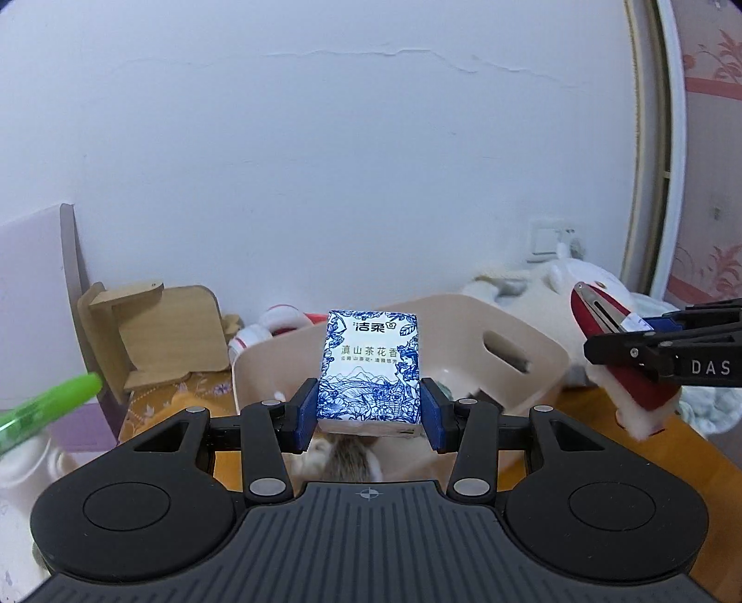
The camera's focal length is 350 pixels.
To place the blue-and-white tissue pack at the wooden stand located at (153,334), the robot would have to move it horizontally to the left in the image.
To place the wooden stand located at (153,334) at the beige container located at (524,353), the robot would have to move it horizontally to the right in the image.
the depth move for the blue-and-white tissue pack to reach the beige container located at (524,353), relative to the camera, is farther
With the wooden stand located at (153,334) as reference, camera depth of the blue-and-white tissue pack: closer.
